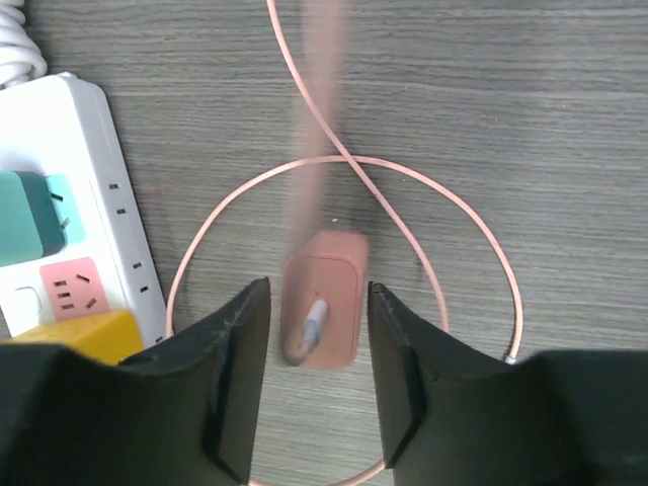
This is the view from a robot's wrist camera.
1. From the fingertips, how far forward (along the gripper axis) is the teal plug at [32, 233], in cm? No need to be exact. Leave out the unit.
3
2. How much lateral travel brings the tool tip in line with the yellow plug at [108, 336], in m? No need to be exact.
left: 0.10
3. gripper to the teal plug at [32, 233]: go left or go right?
left
